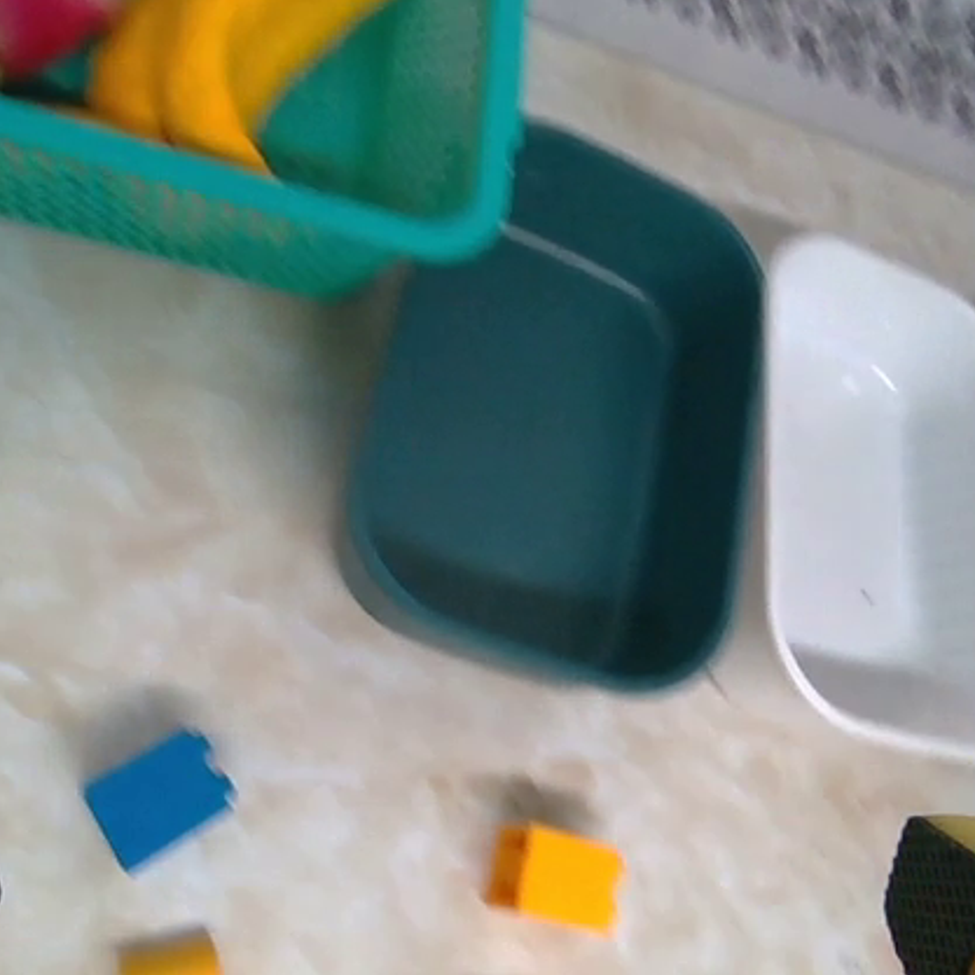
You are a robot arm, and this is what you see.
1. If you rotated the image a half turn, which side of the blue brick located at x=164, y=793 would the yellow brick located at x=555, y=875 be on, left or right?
left
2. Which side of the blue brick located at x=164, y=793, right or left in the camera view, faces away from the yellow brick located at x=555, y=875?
left
